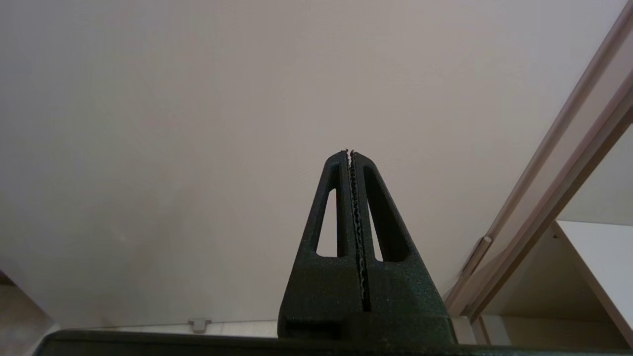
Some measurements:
[request] Is the distance from the camera to the spot at x=43, y=214 smaller than the distance from the camera to the spot at x=615, y=37? (Y/N)
[reply] N.
[request] Is the distance from the camera to the spot at x=422, y=123 smaller than the distance from the camera to the spot at x=235, y=42? (Y/N)
[reply] N.
[request] Is the distance from the camera to the spot at x=145, y=174 smaller than the distance from the camera to the spot at x=34, y=27? (Y/N)
[reply] N.
[request] How far into the scene is the spot at x=459, y=201, counting from the camera, in inches?
[reply] 22.4 in.
